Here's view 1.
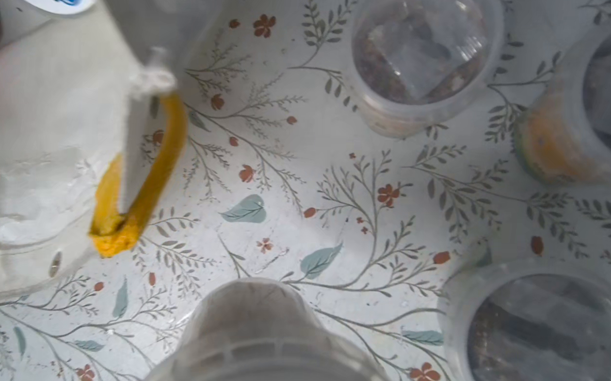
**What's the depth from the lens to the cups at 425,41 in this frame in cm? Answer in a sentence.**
The distance from the camera to the cups at 425,41 comes out to 16.5 cm.

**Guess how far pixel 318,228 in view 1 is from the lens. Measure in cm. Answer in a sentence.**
The z-distance from the camera to pixel 318,228 in view 1 is 22.1 cm.

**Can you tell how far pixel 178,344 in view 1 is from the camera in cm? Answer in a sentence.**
The distance between the lens and pixel 178,344 in view 1 is 22.4 cm.

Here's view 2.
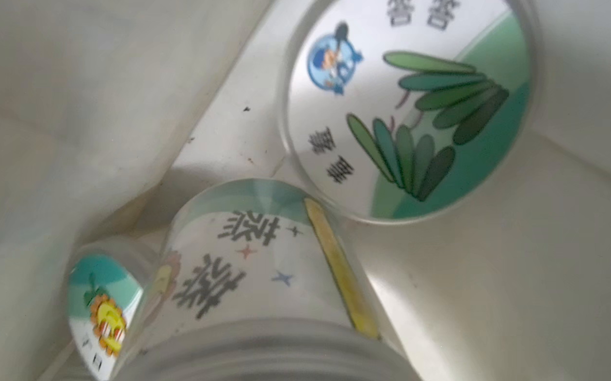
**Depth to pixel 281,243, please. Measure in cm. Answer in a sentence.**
Pixel 281,243 has a depth from the camera of 8.4 cm.

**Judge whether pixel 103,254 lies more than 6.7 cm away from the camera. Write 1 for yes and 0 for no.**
1

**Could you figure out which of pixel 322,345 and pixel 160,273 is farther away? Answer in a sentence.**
Depth comparison of pixel 322,345 and pixel 160,273: the farther is pixel 160,273.

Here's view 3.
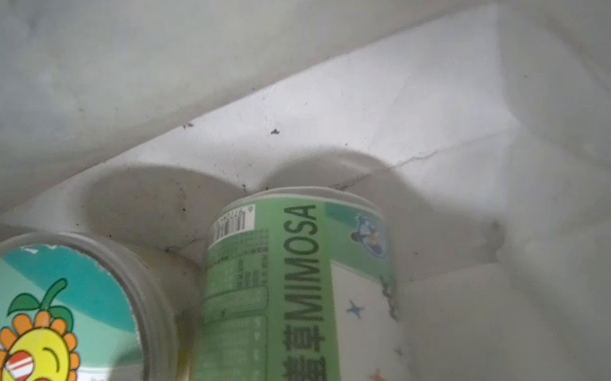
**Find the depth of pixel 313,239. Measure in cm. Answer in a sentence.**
Pixel 313,239 sits 10.4 cm from the camera.

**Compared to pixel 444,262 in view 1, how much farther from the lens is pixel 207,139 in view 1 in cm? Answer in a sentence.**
The camera's distance to pixel 207,139 in view 1 is greater than its distance to pixel 444,262 in view 1 by 3.2 cm.

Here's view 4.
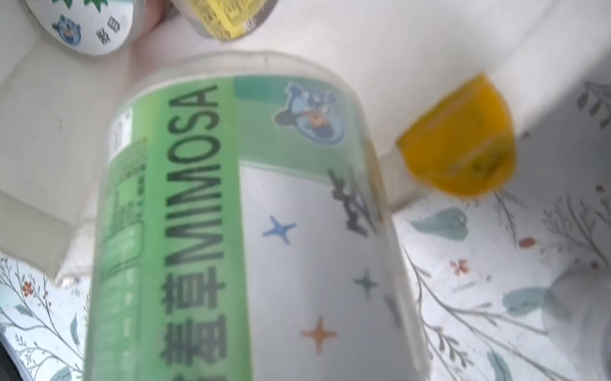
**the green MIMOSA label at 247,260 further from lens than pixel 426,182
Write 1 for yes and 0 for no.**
0

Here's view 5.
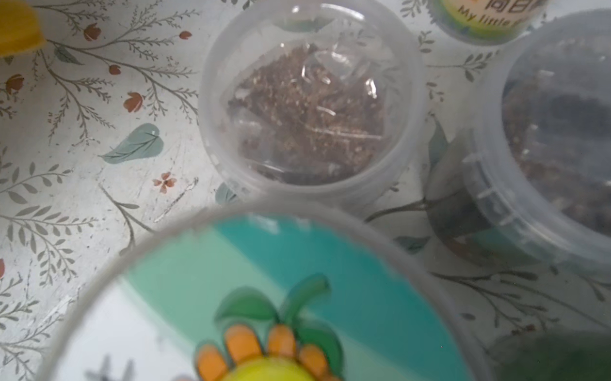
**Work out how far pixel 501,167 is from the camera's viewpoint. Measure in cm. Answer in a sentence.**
The camera is separated from pixel 501,167 by 9.3 cm.

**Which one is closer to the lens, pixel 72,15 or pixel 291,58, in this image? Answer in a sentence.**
Of pixel 72,15 and pixel 291,58, the camera is closer to pixel 291,58.

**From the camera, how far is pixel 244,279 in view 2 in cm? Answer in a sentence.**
The range from the camera to pixel 244,279 in view 2 is 7.2 cm.

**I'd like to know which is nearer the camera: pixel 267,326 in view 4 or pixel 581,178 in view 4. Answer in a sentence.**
Of pixel 267,326 in view 4 and pixel 581,178 in view 4, the lower depth value goes to pixel 267,326 in view 4.

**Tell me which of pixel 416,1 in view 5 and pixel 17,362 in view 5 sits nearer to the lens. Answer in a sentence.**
Looking at pixel 416,1 in view 5 and pixel 17,362 in view 5, the camera sits closer to pixel 17,362 in view 5.

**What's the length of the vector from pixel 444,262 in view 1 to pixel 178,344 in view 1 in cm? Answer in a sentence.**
The distance separating pixel 444,262 in view 1 and pixel 178,344 in view 1 is roughly 19.0 cm.

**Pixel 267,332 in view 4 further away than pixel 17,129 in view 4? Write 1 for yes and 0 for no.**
0

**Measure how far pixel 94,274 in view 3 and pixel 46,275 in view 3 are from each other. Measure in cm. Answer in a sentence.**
The 3D distance between pixel 94,274 in view 3 and pixel 46,275 in view 3 comes to 1.6 cm.

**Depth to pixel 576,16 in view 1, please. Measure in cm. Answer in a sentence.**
Seen from the camera, pixel 576,16 in view 1 lies at a depth of 21.5 cm.

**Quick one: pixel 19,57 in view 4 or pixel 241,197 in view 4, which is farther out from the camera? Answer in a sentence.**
From the camera's viewpoint, the farther of pixel 241,197 in view 4 and pixel 19,57 in view 4 is pixel 19,57 in view 4.

